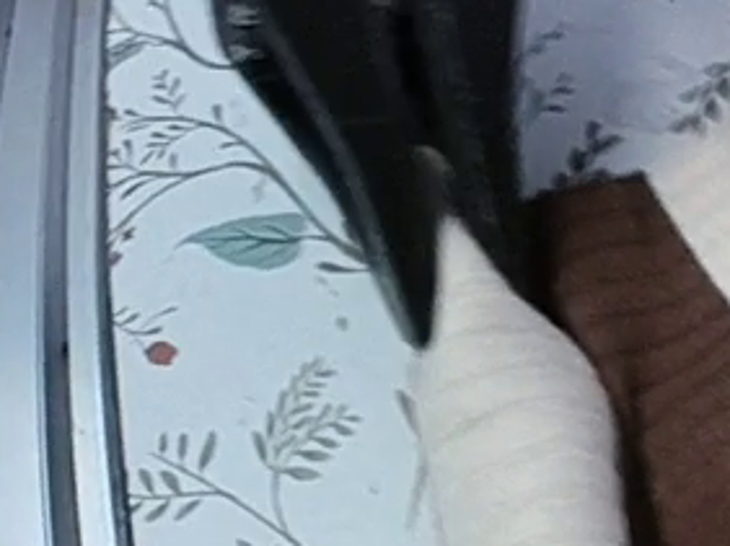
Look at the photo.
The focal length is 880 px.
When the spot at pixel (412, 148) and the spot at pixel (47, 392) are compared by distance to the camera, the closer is the spot at pixel (412, 148).
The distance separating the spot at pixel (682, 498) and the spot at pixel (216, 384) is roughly 9.8 cm.
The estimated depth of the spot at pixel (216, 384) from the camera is 18.2 cm.
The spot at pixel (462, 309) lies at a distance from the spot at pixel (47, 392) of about 11.3 cm.
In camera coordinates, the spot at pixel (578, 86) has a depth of 18.7 cm.
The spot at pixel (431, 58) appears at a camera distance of 13.2 cm.
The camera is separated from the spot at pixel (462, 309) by 13.5 cm.
